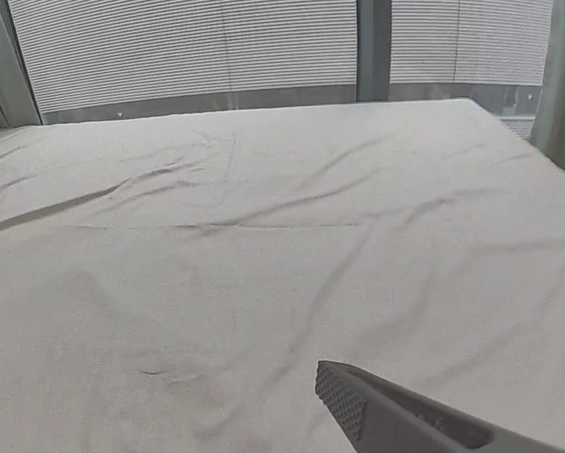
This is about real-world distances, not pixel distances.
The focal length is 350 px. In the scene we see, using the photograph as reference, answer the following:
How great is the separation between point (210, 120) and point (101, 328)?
828mm

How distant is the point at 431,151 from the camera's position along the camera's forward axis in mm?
924

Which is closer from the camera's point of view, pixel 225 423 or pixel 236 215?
pixel 225 423

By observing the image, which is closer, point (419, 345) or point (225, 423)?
point (225, 423)

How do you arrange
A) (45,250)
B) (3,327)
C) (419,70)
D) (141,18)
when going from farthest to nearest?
(419,70)
(141,18)
(45,250)
(3,327)

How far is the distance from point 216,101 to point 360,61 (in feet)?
1.860

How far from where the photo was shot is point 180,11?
3.661ft

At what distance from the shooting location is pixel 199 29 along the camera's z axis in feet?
3.815

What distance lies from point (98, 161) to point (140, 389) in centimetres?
70.5

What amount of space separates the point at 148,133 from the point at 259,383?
0.881m

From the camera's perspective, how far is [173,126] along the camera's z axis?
1088mm

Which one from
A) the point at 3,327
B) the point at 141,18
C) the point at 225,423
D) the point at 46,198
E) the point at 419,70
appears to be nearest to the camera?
the point at 225,423

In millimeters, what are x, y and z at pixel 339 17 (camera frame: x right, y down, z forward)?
(249, -737, 1208)

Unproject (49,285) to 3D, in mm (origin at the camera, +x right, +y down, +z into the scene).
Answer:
(-382, 111, 507)

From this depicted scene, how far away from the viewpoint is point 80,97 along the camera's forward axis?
122.5cm

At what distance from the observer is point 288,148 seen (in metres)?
0.933

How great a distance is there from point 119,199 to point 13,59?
0.911m

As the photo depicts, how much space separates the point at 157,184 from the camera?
2.559 feet

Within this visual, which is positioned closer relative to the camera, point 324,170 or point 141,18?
point 324,170

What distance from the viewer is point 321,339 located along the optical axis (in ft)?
1.561

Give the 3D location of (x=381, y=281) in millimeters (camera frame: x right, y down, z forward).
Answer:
(153, 83, 563)

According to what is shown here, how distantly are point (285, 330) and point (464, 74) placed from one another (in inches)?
48.66

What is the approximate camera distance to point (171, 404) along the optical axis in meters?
0.385
